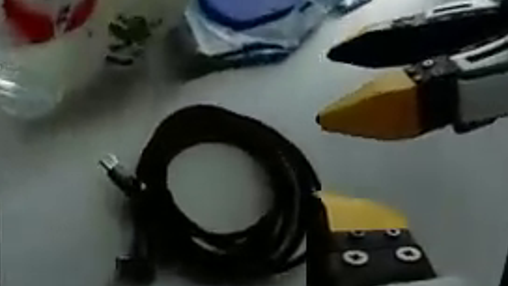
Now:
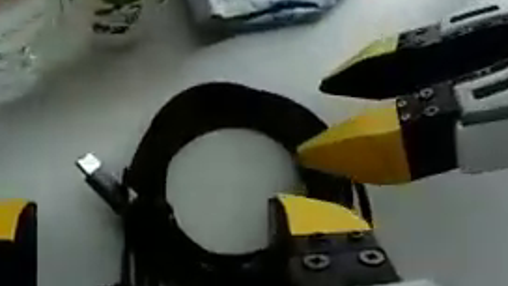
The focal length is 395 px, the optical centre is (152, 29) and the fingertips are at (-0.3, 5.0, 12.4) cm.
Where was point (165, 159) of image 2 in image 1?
[165, 162]
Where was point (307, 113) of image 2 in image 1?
[273, 132]
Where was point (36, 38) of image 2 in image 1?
[67, 65]
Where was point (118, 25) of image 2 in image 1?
[126, 58]
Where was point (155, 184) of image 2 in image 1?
[159, 179]
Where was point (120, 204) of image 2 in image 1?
[135, 191]
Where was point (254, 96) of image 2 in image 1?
[232, 117]
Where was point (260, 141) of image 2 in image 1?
[237, 152]
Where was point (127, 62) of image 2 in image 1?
[129, 89]
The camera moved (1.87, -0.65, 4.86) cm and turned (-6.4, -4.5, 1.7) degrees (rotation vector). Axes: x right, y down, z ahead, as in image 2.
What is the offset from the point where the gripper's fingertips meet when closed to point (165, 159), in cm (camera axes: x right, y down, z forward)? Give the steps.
In image 1: (165, 162)
Lens distortion: small
Without the rotation = (165, 162) rotated by (6.4, 4.5, -1.7) degrees = (199, 114)
Disparity in y = 114 − 159 = -45 px
Pixels from centre = 114 − 29 = 85 px
Depth = (focal length × move down − pixels from centre × move ahead) / disparity = (395 × (-0.65) − 85 × 4.86) / (-45) = (-256.75 − 413.1) / (-45) = -669.85 / (-45) = 14.9 cm
Right of the camera ≈ 0.5 cm
Down from the camera ≈ 5.1 cm
From the fingertips = (right, down, depth) − fingertips = (0.5, 5.1, 14.9) − (-0.3, 5.0, 12.4) = (0.8, 0.1, 2.5) cm
Between the fingers? no
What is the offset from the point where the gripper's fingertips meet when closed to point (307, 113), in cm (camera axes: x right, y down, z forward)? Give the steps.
In image 1: (273, 132)
Lens distortion: large, but it mostly cancels out here
Without the rotation = (273, 132) rotated by (6.4, 4.5, -1.7) degrees = (307, 84)
Disparity in y = 84 − 113 = -29 px
Pixels from centre = 84 − 29 = 55 px
Depth = (focal length × move down − pixels from centre × move ahead) / disparity = (395 × (-0.65) − 55 × 4.86) / (-29) = (-256.75 − 267.3) / (-29) = -524.05 / (-29) = 18.1 cm
Right of the camera ≈ 7.6 cm
Down from the camera ≈ 4.1 cm
From the fingertips = (right, down, depth) − fingertips = (7.6, 4.1, 18.1) − (-0.3, 5.0, 12.4) = (7.9, -0.9, 5.7) cm
Between the fingers? no
